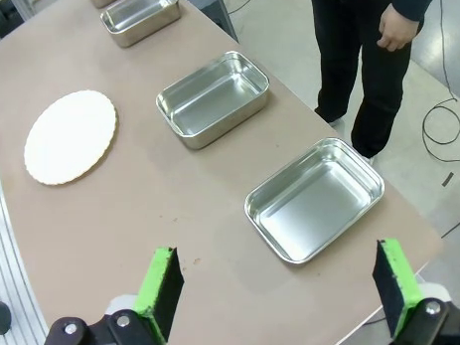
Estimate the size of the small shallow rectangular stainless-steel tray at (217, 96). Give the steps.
Physical span ~ 19.1 cm
Edge pixels: (171, 127), (258, 69)
Span in pixels = sqrt((258 - 171)**2 + (127 - 69)**2) = 105 px
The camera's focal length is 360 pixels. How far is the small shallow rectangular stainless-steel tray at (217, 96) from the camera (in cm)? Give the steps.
Depth = focal length * physical span / span in pixels = 360 * 19.1 / 105 = 65.5 cm
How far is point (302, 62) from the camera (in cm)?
193.7
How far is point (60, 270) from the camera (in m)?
0.528
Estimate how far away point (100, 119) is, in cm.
67.0
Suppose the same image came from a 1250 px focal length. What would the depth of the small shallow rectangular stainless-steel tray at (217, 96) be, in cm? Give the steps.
Depth = focal length * physical span / span in pixels = 1250 * 19.1 / 105 = 227.4 cm
